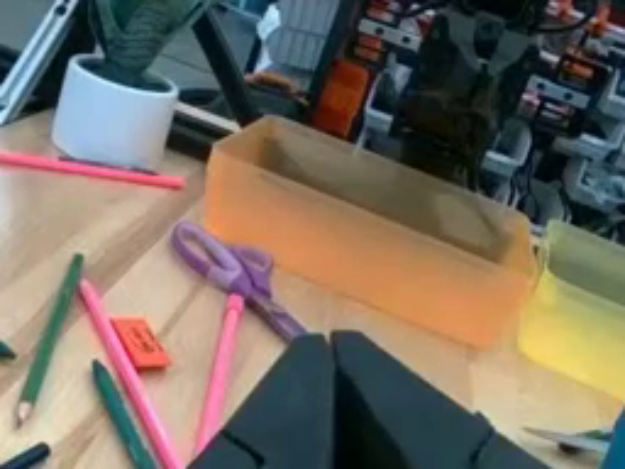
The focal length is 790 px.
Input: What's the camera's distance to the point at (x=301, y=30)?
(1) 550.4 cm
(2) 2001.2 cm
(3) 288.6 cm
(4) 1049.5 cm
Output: 3
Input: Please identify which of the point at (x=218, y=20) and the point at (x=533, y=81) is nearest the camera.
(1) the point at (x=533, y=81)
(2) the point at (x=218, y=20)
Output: 1
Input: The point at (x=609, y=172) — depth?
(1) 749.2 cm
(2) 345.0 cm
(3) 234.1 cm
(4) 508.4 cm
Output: 3
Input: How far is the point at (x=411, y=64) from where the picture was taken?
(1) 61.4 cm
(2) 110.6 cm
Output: 1
